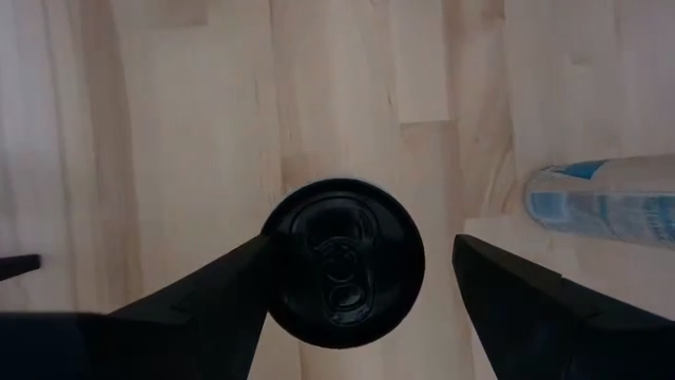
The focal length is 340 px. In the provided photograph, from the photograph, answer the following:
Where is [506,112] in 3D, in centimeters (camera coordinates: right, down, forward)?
(13.4, -6.5, 27.2)

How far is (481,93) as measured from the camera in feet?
0.886

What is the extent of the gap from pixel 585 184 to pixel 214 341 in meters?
0.233

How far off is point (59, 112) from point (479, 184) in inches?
12.65

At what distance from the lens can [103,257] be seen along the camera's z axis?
0.827 ft

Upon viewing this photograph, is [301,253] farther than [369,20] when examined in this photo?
No

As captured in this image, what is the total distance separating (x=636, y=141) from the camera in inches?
11.09

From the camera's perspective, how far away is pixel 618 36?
27.8 cm

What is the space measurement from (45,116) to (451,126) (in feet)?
0.995

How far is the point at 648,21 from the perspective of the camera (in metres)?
0.279

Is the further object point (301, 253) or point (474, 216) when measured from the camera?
point (474, 216)

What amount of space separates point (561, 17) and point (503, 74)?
0.068 m

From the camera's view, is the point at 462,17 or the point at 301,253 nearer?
the point at 301,253

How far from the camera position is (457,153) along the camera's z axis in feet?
0.886

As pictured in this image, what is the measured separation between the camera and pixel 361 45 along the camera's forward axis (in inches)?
10.28

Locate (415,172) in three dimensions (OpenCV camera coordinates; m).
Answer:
(0.059, -0.016, 0.268)

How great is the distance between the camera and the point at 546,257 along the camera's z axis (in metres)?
0.279
